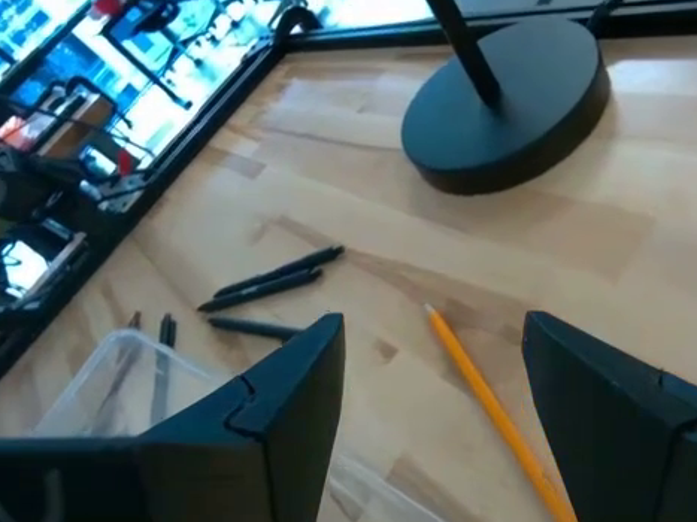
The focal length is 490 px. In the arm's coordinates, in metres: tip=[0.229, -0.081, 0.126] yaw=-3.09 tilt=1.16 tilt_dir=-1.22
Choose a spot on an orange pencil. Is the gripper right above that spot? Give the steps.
Orange pencil: pixel (532, 466)
Spot straight below the gripper: (617, 486)
Error right in the picture ≈ -0.033 m
Error up in the picture ≈ 0.014 m
Picture right, in the arm's axes = (cos(yaw), sin(yaw)) = (cos(-3.09), sin(-3.09)) = (-0.999, -0.052)
Picture up, in the arm's axes = (-sin(yaw), cos(yaw)) = (0.052, -0.999)
Move = error right × picture right + error up × picture up = -0.033 × (-0.999, -0.052) + 0.014 × (0.052, -0.999) = (0.034, -0.012) m
Target = tip + move = (0.229, -0.081) + (0.034, -0.012) = (0.263, -0.093) m
Length of the move = √(0.034² + (-0.012)²) = 0.036 m
Lined up (within 0.02 m)? 0.036 ≥ 0.02, so no
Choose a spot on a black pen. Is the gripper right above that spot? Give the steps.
Black pen: pixel (327, 255)
Spot straight below the gripper: (617, 486)
Error right in the picture ≈ -0.165 m
Error up in the picture ≈ 0.194 m
Picture right, in the arm's axes = (cos(yaw), sin(yaw)) = (cos(-3.09), sin(-3.09)) = (-0.999, -0.052)
Picture up, in the arm's axes = (-sin(yaw), cos(yaw)) = (0.052, -0.999)
Move = error right × picture right + error up × picture up = -0.165 × (-0.999, -0.052) + 0.194 × (0.052, -0.999) = (0.175, -0.185) m
Target = tip + move = (0.229, -0.081) + (0.175, -0.185) = (0.404, -0.266) m
Length of the move = √(0.175² + (-0.185)²) = 0.255 m
Lined up (within 0.02 m)? 0.255 ≥ 0.02, so no
